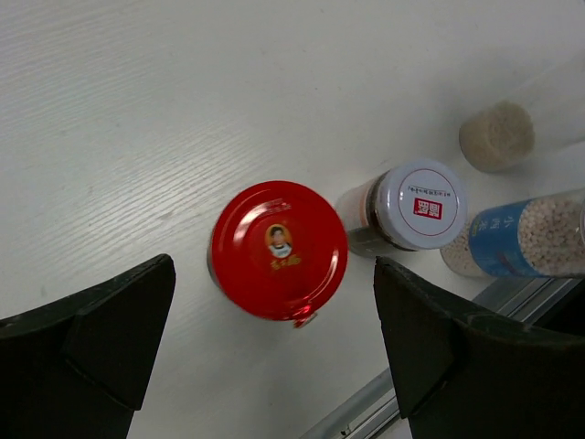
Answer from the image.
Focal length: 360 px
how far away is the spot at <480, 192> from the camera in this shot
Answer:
0.356 metres.
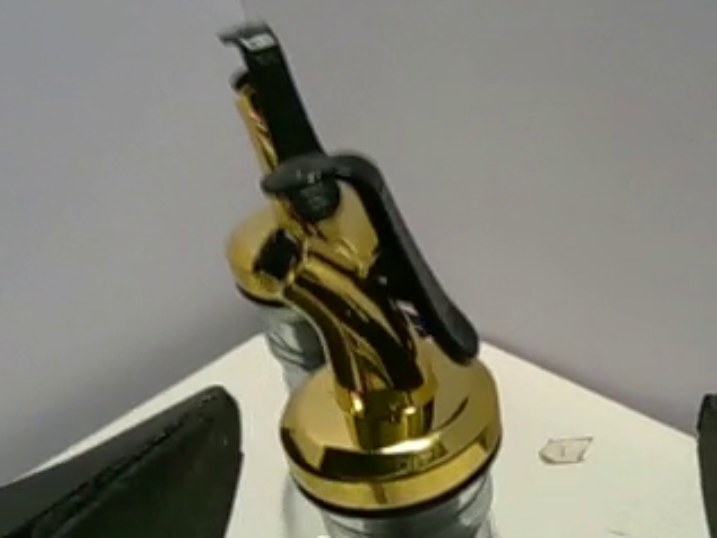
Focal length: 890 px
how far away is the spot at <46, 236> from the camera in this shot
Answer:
0.607 metres.
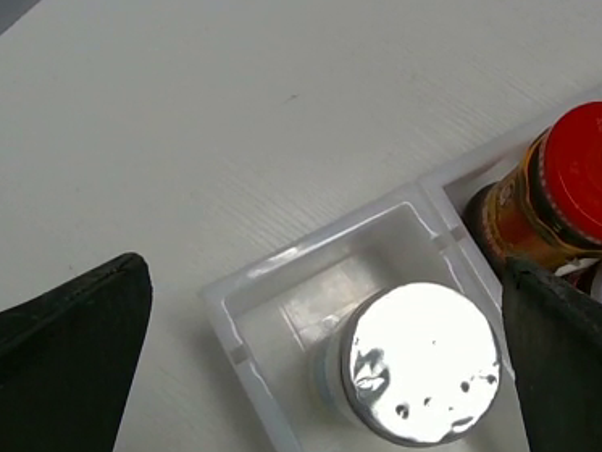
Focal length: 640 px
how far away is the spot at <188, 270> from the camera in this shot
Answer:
0.375 metres.
